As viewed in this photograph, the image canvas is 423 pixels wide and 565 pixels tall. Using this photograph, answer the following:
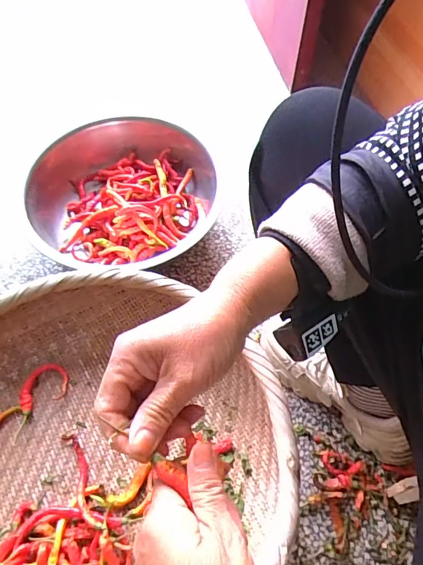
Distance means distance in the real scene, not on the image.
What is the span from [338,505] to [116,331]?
1.367 ft

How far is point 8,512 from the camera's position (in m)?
0.564

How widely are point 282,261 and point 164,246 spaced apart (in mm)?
514

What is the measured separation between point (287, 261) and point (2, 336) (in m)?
0.536

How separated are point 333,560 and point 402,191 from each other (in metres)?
0.499

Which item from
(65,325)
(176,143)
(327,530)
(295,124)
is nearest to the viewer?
(295,124)

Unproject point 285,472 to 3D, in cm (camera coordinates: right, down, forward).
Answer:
(8.7, 22.5, 48.2)

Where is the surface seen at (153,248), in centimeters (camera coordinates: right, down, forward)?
(-11.1, -6.4, 77.0)

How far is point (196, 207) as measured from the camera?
809 mm

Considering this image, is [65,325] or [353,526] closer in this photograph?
[353,526]

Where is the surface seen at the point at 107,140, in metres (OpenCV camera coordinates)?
(-0.222, -0.304, 0.864)

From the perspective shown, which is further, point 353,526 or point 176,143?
point 176,143

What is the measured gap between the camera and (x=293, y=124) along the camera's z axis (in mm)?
429

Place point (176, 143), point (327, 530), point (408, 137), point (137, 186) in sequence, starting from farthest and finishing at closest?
point (176, 143) > point (137, 186) > point (327, 530) > point (408, 137)

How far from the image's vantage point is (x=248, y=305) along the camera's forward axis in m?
0.267

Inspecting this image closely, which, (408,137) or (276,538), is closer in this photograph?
(408,137)

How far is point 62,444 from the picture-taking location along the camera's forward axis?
1.998 ft

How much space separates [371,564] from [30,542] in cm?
44.8

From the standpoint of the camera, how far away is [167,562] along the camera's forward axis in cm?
20.1

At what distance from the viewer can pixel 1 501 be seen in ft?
1.877

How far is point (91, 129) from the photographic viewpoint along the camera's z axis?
833 millimetres

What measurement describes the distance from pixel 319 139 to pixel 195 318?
273 millimetres

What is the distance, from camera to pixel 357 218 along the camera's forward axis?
11.29 inches
